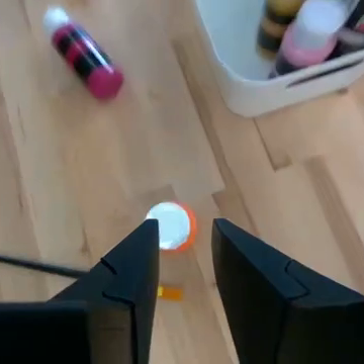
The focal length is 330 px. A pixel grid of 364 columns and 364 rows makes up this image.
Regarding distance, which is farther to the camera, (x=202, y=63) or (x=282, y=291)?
(x=202, y=63)

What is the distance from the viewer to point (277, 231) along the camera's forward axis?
28.1 cm

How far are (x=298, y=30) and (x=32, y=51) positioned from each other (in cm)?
26.2

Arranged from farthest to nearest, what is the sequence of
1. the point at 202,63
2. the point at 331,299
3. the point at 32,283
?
the point at 202,63 > the point at 32,283 > the point at 331,299

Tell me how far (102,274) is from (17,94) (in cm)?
31.5

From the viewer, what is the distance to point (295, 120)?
29.7cm

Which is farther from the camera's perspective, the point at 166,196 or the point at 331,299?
the point at 166,196

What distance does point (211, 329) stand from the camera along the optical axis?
0.888 ft

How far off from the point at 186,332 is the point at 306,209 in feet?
0.47

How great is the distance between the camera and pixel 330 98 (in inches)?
11.74

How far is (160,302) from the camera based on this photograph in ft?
0.91

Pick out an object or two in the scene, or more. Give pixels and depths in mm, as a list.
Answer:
- upright orange bottle (172, 224): 188 mm

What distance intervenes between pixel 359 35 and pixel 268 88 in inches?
2.54

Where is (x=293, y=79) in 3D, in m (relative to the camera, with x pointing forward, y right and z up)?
(0.225, 0.075, 0.069)

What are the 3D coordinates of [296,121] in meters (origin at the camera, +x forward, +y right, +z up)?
(0.297, 0.101, 0.054)

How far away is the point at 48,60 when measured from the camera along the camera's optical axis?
327mm

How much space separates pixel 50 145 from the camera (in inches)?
12.22

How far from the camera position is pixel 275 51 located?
292mm
